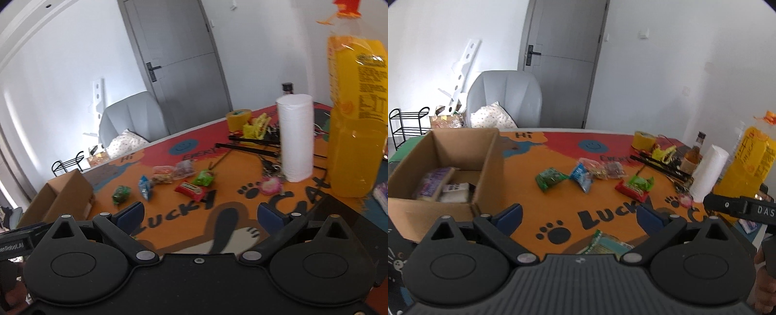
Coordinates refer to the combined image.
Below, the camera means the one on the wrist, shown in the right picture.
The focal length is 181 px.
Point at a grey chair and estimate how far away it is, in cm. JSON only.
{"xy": [507, 97], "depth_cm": 103.1}
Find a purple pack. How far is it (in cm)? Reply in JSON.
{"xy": [433, 183], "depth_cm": 22.1}
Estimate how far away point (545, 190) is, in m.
0.35
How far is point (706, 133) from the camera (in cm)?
71.7
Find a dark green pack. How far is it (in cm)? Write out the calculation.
Pixel: (549, 179)
Edges: (537, 185), (560, 172)
Span in pixels = √((560 - 537)² + (185 - 172)²) = 26 px
Real span ≈ 5.2 cm
Depth = focal length × real span / span in pixels = 181 × 5.2 / 26 = 36.2 cm
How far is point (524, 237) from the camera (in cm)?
25.2
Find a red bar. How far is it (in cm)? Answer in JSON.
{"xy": [630, 191], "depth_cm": 37.2}
